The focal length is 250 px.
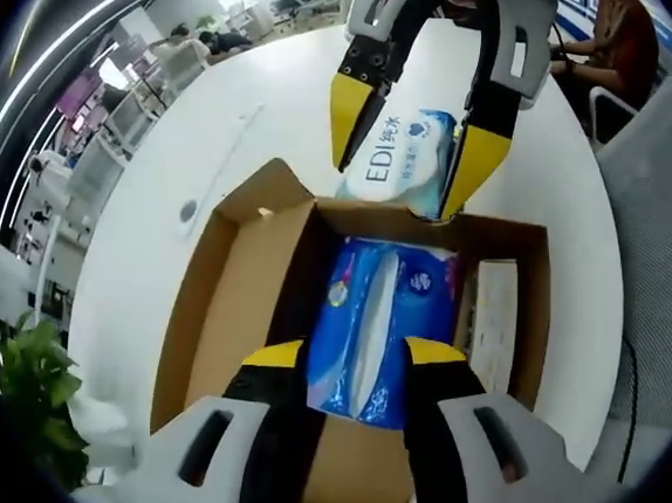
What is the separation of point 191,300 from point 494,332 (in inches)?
10.85

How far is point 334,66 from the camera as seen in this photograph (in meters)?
0.396

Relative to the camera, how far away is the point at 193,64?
5.736 ft

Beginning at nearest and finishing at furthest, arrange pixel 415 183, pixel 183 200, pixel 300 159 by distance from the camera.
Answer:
1. pixel 415 183
2. pixel 300 159
3. pixel 183 200

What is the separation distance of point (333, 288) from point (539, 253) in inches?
5.53

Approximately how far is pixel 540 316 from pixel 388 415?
10.8cm

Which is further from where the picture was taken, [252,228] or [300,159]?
[300,159]

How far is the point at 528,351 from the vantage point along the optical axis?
10.3 cm

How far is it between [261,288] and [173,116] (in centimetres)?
79.5

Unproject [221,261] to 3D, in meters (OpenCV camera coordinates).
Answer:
(-0.129, 0.013, 0.261)

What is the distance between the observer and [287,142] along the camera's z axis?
1.088 ft

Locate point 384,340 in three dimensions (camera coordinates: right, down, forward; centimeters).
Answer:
(2.9, 5.5, 14.2)

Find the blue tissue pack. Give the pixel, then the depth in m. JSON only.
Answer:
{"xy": [381, 323], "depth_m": 0.147}

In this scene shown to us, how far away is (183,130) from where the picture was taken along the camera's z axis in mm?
499

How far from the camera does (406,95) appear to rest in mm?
304

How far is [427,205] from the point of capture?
17.4 cm

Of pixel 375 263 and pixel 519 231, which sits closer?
pixel 519 231

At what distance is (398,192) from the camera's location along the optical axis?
0.577ft

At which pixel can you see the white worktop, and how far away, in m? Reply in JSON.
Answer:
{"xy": [185, 151], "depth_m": 0.439}

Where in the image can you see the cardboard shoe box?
(239, 302)
